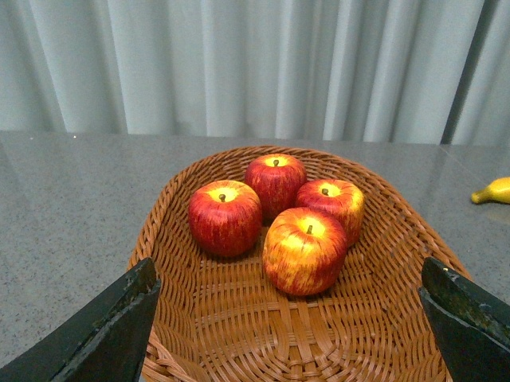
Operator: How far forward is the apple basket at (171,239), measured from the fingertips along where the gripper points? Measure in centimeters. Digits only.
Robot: 14.8
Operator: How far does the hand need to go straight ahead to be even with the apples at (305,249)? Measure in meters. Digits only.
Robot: 0.112
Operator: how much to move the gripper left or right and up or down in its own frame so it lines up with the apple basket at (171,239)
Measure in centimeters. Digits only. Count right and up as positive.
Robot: [-8.2, -10.5]
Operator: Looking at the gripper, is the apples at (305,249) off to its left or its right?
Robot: right
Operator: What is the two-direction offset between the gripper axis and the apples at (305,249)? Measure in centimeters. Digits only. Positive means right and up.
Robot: [3.0, -8.7]
